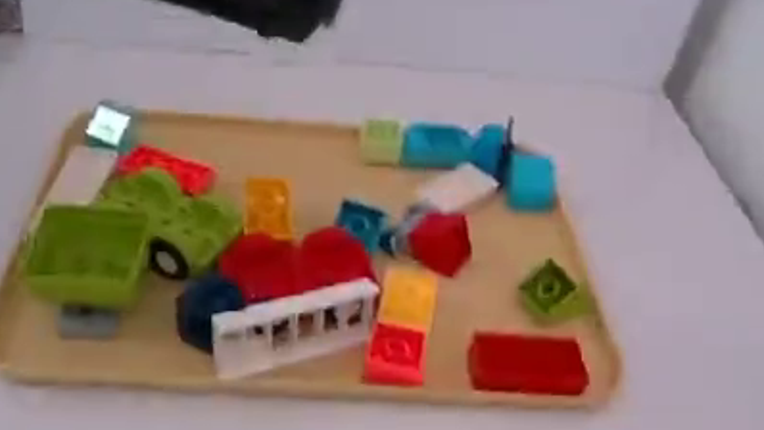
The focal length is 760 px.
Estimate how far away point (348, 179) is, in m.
0.583
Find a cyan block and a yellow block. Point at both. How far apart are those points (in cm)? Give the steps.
Cyan block: pixel (532, 173), depth ~ 57.2 cm
Yellow block: pixel (407, 294), depth ~ 46.4 cm
Difference across the image ~ 13.6 cm
Depth difference = 57.2 - 46.4 = 10.8 cm
Total distance = sqrt(difference across the image**2 + depth difference**2) = sqrt(13.6**2 + 10.8**2) = 17.4 cm
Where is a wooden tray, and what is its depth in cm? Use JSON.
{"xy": [315, 156], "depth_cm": 60.0}
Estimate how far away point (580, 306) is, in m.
0.492
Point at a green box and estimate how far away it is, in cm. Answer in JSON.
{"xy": [85, 260], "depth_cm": 45.6}
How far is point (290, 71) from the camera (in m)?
0.706
